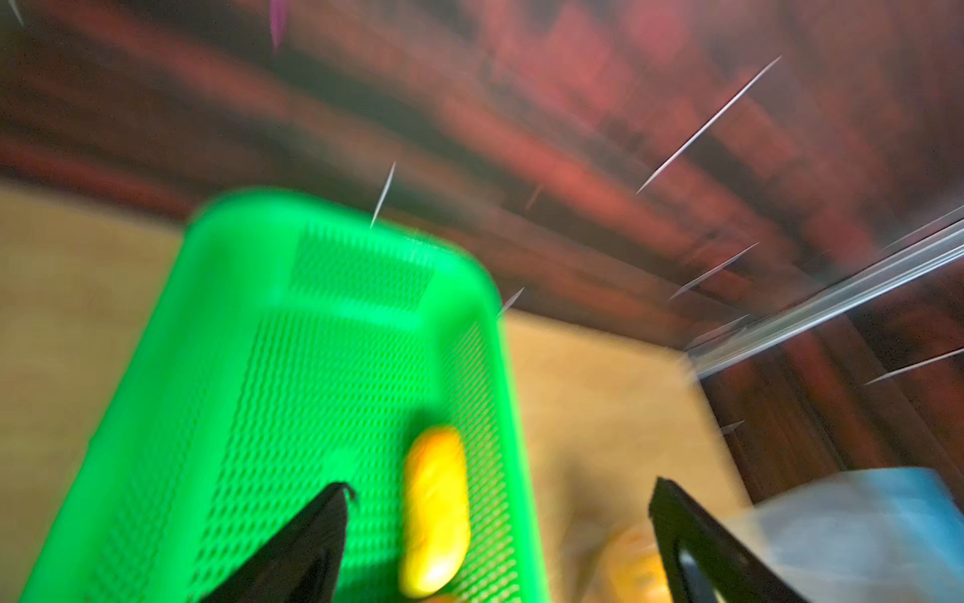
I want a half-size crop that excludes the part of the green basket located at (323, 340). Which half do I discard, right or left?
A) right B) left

B) left

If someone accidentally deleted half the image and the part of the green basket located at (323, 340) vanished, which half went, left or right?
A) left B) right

A) left

